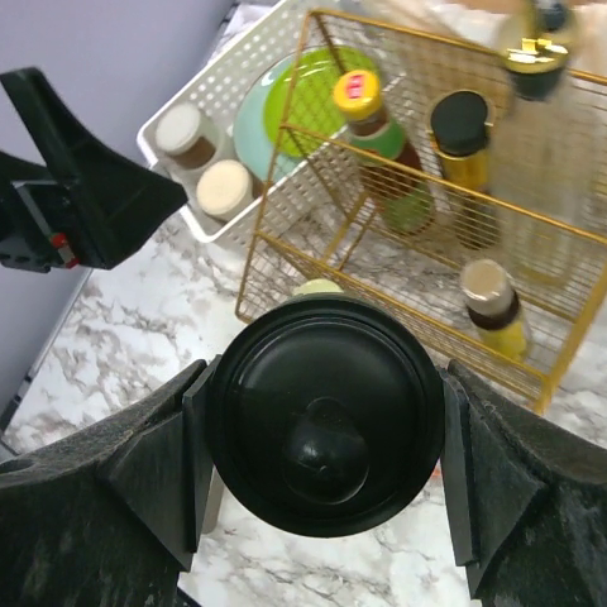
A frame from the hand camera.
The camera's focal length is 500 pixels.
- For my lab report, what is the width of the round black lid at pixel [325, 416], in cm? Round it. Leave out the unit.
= 6
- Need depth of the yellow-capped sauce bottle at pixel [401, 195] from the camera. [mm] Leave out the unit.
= 414
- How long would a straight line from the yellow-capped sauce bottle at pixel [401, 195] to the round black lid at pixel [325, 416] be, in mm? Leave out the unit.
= 325
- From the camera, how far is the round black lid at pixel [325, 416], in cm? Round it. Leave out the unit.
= 12
